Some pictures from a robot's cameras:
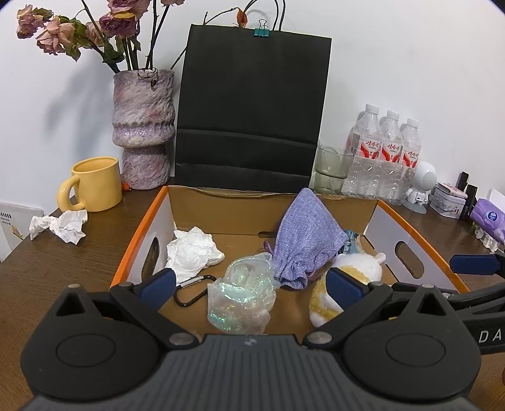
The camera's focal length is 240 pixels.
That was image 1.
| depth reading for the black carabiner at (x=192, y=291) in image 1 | 9.4 inches |
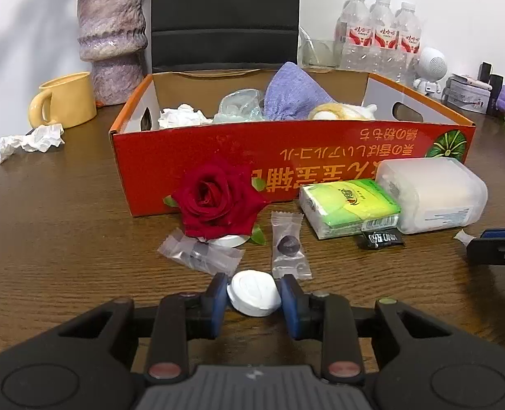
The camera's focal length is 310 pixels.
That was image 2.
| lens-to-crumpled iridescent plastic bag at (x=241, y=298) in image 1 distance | 7.0 inches |
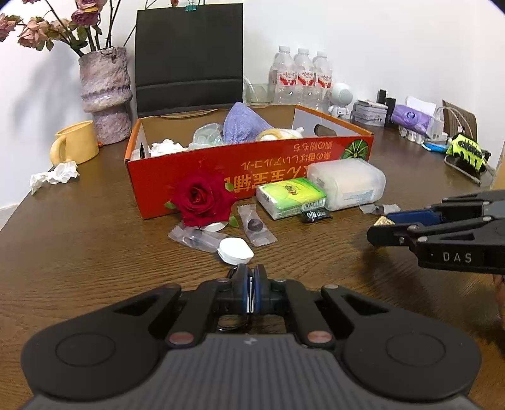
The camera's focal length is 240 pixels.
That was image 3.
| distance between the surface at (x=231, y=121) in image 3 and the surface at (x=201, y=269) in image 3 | 11.1 inches |
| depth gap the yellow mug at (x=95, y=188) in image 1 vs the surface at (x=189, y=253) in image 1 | 3.4 inches |
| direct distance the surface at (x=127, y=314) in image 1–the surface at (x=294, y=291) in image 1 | 8.4 inches |
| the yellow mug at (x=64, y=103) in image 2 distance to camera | 15.7 inches |
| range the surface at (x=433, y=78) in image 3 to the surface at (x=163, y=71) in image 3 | 45.6 inches |
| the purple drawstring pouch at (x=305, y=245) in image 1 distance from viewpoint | 10.3 inches |
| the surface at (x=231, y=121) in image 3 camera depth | 15.2 inches |
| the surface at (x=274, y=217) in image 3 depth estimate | 9.6 inches |
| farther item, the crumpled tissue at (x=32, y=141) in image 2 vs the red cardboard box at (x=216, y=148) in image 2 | The crumpled tissue |
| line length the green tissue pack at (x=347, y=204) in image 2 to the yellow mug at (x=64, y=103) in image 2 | 17.3 inches |
